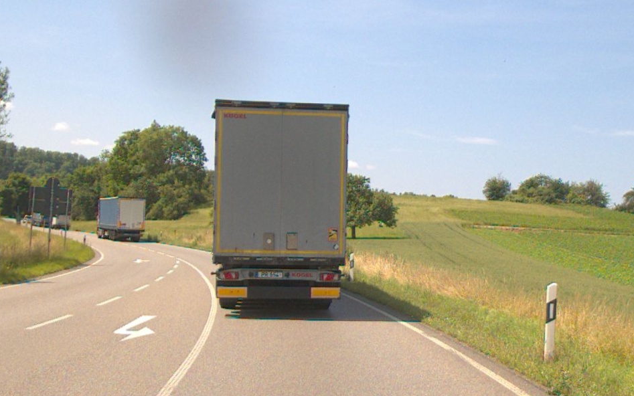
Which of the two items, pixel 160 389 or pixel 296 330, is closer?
pixel 160 389

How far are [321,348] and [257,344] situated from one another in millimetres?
1044

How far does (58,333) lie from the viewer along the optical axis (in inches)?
676

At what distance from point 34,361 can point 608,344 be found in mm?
7794

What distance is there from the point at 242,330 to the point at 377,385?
690cm

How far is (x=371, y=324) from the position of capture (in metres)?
19.7

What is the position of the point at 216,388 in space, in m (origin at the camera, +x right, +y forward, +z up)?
(-1.04, 11.22, -1.88)

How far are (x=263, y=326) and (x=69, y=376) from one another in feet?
23.0

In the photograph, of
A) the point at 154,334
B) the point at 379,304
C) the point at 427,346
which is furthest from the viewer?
the point at 379,304

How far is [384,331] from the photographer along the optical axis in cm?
1826

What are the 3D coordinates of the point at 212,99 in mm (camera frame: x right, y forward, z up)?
(-1899, 20099, 1719)

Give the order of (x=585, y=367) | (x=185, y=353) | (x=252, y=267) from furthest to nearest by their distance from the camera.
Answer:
(x=252, y=267) > (x=185, y=353) > (x=585, y=367)

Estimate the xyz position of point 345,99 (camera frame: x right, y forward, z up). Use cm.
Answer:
(53, 2027, 175)

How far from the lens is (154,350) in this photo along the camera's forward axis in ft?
48.8

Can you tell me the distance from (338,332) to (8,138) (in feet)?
129

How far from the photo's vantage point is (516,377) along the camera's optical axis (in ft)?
39.5

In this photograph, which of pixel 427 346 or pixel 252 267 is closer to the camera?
pixel 427 346

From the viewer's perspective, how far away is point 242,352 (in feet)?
48.4

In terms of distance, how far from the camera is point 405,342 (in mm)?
16387

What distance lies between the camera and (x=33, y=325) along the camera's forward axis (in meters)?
18.2

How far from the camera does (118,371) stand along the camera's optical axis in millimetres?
12555

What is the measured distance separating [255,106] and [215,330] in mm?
4341

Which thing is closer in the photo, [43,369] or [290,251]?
[43,369]
